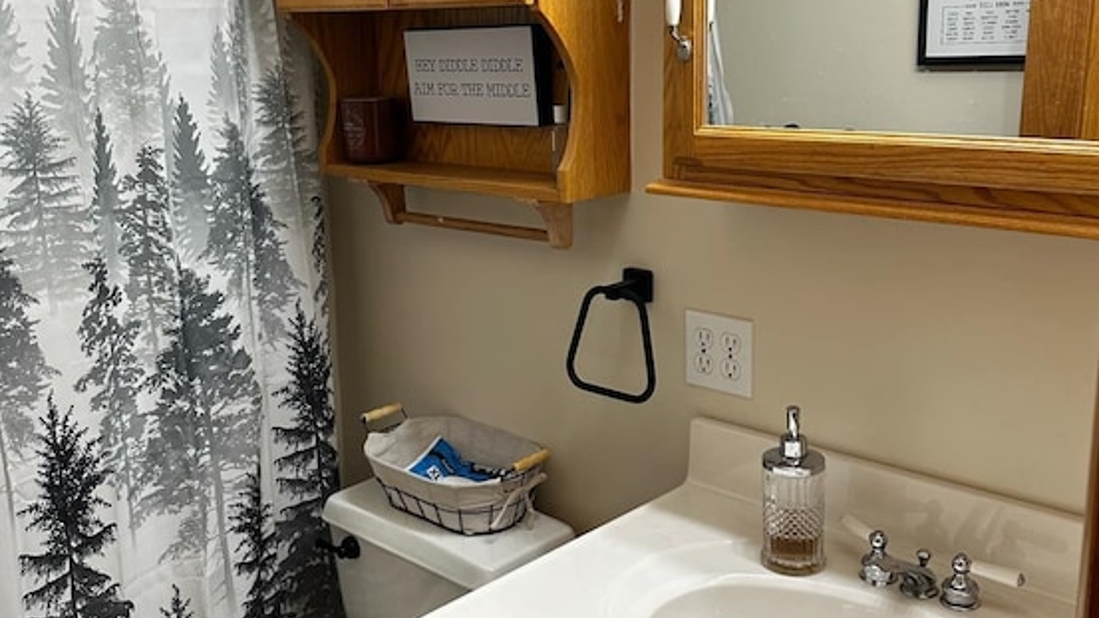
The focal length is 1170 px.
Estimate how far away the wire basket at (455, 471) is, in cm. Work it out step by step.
Opposite edges: (362, 420), (544, 476)
Real span: about 30.8 cm
Apparent span = sqrt((544 - 362)^2 + (476 - 420)^2) = 190 px
Depth = focal length * real span / apparent span = 1170 * 30.8 / 190 = 189.7 cm
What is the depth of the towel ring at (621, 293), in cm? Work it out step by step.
Opposite edges: (627, 266), (627, 404)
Real span: about 20.0 cm
Apparent span = 404 - 266 = 138 px
Depth = focal length * real span / apparent span = 1170 * 20.0 / 138 = 169.6 cm
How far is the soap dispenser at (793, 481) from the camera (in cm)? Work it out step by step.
Opposite edges: (794, 406), (792, 576)
Real span: about 20.6 cm
Apparent span = sqrt((794 - 792)^2 + (576 - 406)^2) = 170 px
Depth = focal length * real span / apparent span = 1170 * 20.6 / 170 = 141.8 cm
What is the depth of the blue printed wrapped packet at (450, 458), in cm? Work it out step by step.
Opposite edges: (432, 442), (501, 480)
Real span: about 12.9 cm
Apparent span = sqrt((501 - 432)^2 + (480 - 442)^2) = 79 px
Depth = focal length * real span / apparent span = 1170 * 12.9 / 79 = 191.1 cm
